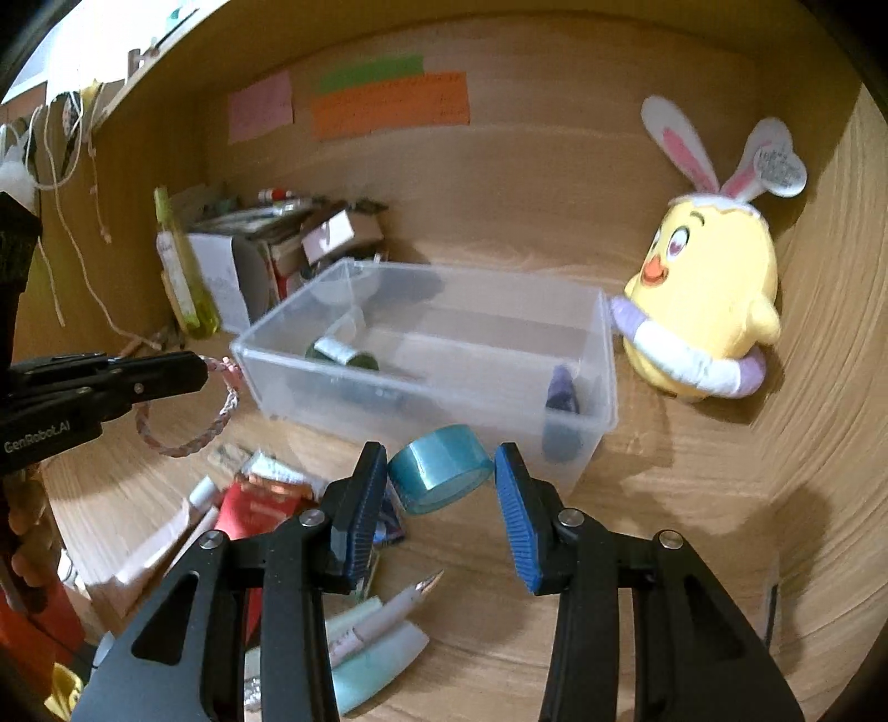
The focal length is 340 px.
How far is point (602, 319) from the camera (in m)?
0.230
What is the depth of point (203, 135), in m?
0.385
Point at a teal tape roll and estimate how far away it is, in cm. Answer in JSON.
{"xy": [445, 465], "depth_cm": 11.1}
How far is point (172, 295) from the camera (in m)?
0.361
